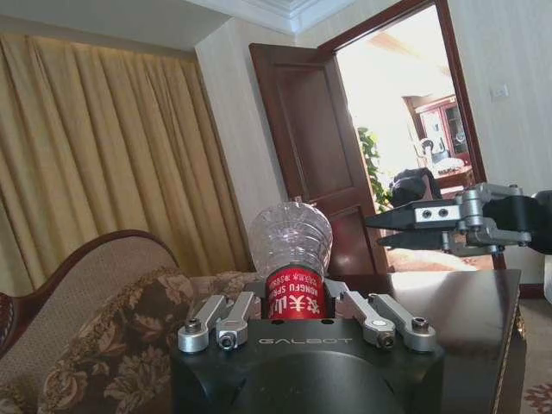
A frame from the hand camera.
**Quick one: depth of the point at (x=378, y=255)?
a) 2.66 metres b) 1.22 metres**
a)

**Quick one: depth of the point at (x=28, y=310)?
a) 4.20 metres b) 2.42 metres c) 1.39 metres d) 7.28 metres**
c)

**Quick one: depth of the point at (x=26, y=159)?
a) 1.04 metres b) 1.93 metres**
b)

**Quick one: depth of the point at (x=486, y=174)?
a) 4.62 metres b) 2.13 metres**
b)

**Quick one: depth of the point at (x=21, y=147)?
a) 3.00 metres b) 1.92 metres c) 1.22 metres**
b)

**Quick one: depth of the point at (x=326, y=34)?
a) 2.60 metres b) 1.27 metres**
a)

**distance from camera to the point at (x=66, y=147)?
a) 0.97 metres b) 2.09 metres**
b)

